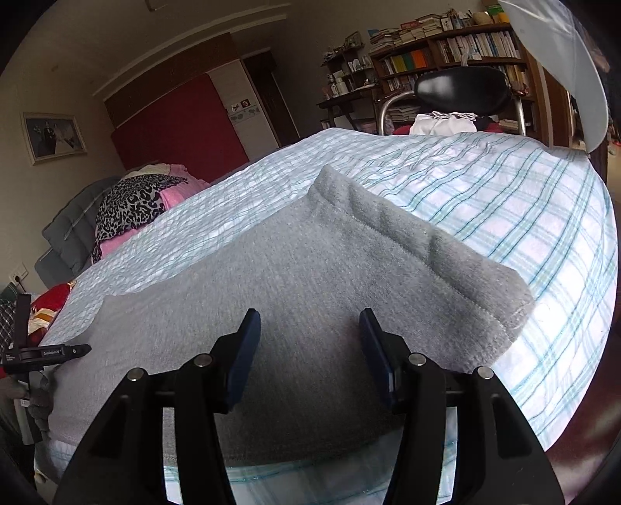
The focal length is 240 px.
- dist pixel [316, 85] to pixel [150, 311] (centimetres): 421.1
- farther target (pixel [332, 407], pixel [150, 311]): pixel [150, 311]
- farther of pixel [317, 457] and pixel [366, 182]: pixel [366, 182]
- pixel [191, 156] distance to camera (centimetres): 307.0
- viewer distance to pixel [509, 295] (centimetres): 7.7
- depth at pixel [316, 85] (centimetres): 326.8
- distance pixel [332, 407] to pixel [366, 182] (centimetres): 27.1
